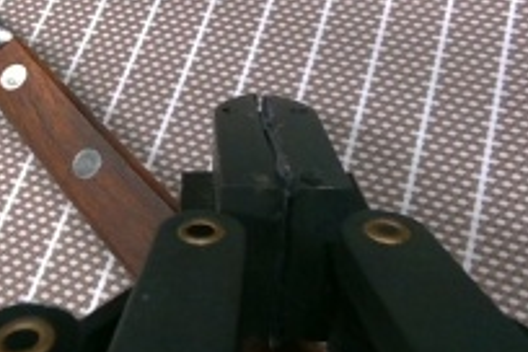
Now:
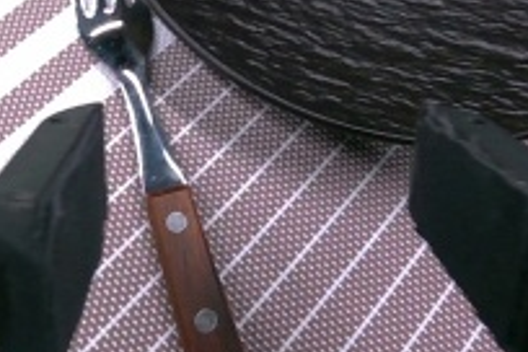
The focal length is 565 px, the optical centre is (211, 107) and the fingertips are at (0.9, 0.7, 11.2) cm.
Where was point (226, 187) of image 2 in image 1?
[74, 28]
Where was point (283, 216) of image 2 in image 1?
[153, 25]
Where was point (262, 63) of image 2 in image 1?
out of view
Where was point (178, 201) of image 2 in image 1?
[7, 56]
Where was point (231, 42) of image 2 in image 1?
out of view
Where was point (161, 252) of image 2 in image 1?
[12, 116]
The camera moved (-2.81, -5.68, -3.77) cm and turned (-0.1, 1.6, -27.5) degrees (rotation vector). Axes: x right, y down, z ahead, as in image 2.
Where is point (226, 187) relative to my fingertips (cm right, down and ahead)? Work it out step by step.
Match in image 1: (74, 28)
Lens distortion: small
With the camera's turn undone = (74, 28) rotated by (0.1, -1.6, 27.5) degrees = (110, -32)
Parallax in y = -32 − 187 = -219 px
Pixels from centre = -32 − 107 = -139 px
Depth = (focal length × move down − pixels from centre × move ahead) ÷ parallax = (565 × (-5.68) − (-139) × (-3.77)) ÷ (-219) = (-3209.2 − 524.03) ÷ (-219) = -3733.23 ÷ (-219) = 17.0 cm
Right of the camera = (x − centre x) × depth ÷ focal length = (226 − 211) × 17.0 ÷ 565 = 0.5 cm
Down from the camera = (y − centre y) × depth ÷ focal length = (187 − 107) × 17.0 ÷ 565 = 2.4 cm
From the fingertips = (right, down, depth) − fingertips = (0.5, 2.4, 17.0) − (0.9, 0.7, 11.2) = (-0.4, 1.7, 5.8) cm
Between the fingers? no
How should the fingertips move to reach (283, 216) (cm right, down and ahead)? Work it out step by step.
Match in image 1: (153, 25)
Lens distortion: small
With the camera's turn undone = (153, 25) rotated by (0.1, -1.6, 27.5) degrees = (182, 3)
Parallax in y = 3 − 216 = -213 px
Pixels from centre = 3 − 107 = -104 px
Depth = (focal length × move down − pixels from centre × move ahead) ÷ parallax = (565 × (-5.68) − (-104) × (-3.77)) ÷ (-213) = (-3209.2 − 392.08) ÷ (-213) = -3601.28 ÷ (-213) = 16.9 cm
Right of the camera = (x − centre x) × depth ÷ focal length = (283 − 211) × 16.9 ÷ 565 = 2.2 cm
Down from the camera = (y − centre y) × depth ÷ focal length = (216 − 107) × 16.9 ÷ 565 = 3.3 cm
From the fingertips = (right, down, depth) − fingertips = (2.2, 3.3, 16.9) − (0.9, 0.7, 11.2) = (1.3, 2.6, 5.7) cm
Between the fingers? no
